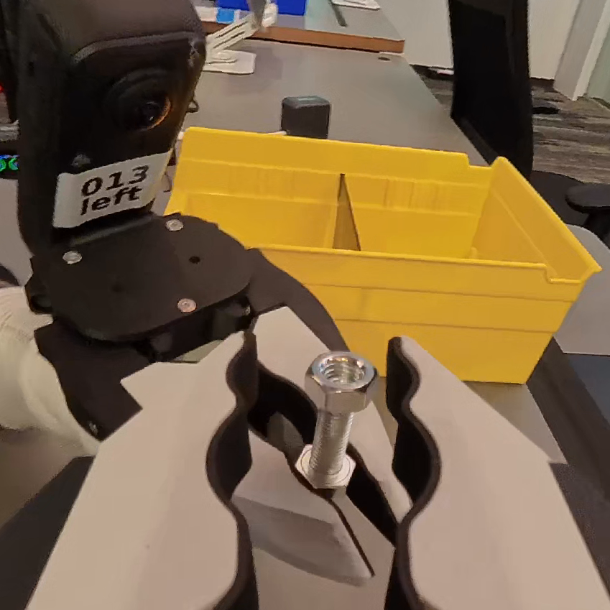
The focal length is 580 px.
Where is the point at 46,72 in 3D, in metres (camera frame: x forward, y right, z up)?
(0.157, -0.063, 0.054)

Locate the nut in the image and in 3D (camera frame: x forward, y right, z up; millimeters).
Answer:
(338, 374), at (149, 10, -20)

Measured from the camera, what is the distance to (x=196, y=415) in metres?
0.102

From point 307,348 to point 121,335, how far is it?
60 millimetres

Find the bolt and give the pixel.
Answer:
(328, 430)

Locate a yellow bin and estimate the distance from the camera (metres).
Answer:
[379,299], 0.374 metres

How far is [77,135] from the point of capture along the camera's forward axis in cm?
17.1

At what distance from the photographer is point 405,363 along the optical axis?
0.393ft

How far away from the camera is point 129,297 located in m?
0.196

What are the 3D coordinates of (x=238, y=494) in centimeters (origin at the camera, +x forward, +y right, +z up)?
(15.4, -1.8, -5.4)

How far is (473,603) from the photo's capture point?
6.5 cm

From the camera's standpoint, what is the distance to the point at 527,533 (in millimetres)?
75

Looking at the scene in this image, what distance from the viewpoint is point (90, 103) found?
6.41 inches

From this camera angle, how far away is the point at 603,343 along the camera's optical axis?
48.1 centimetres
